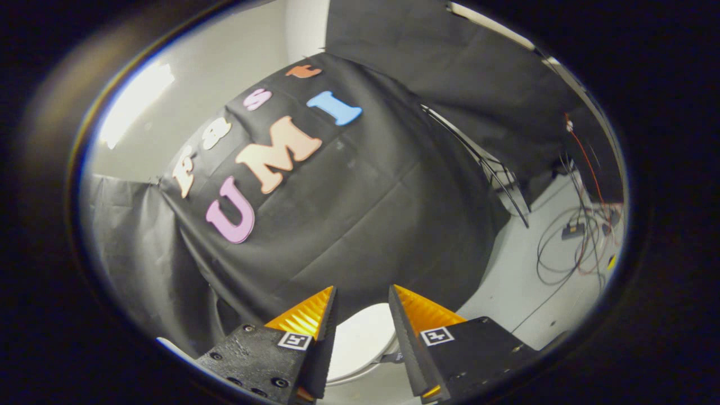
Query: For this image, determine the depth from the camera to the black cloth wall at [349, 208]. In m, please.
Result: ~0.658 m
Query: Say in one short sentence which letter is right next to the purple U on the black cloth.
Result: The letter M is right next to the purple U.
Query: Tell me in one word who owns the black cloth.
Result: Unknown
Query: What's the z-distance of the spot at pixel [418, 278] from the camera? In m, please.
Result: ~0.640 m
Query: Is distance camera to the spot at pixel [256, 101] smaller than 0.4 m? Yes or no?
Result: no
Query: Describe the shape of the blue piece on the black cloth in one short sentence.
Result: It is shaped like a capital letter I.
